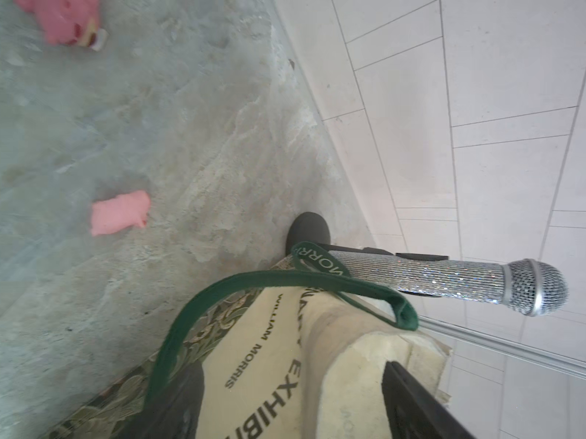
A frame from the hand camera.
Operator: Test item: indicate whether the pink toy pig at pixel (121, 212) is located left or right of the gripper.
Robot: Left.
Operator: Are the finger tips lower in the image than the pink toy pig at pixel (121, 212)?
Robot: Yes.
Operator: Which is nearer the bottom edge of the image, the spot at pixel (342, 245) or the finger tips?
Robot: The finger tips.
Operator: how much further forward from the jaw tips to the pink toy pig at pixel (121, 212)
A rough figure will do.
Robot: 5 in.
